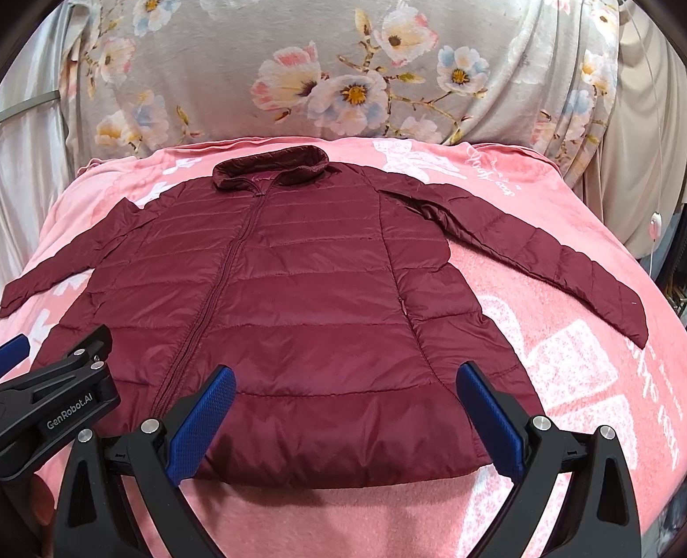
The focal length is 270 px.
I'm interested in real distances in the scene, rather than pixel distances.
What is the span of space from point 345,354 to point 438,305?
0.316ft

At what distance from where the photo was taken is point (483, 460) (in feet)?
0.392

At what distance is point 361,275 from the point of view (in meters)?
0.259

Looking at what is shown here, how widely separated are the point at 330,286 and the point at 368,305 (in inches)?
1.63

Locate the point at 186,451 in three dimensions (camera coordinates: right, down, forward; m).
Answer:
(-0.049, 0.053, 0.062)

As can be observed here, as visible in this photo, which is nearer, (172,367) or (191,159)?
(172,367)

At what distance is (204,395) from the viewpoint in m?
0.084

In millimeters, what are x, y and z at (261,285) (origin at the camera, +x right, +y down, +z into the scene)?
(-76, 5, 248)

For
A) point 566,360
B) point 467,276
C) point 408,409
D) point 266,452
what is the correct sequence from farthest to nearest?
point 467,276, point 566,360, point 408,409, point 266,452

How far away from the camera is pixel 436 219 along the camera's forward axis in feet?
1.140

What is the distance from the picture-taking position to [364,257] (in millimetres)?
281

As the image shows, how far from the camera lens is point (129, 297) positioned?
23.3 cm

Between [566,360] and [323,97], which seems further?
[323,97]

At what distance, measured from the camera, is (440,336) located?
0.659ft

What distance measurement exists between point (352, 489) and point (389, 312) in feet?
0.460

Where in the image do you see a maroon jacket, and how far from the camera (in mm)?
(302, 303), 227 mm

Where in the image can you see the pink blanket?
[588, 391]

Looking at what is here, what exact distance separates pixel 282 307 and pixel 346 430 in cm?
11.8

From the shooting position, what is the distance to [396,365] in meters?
0.177
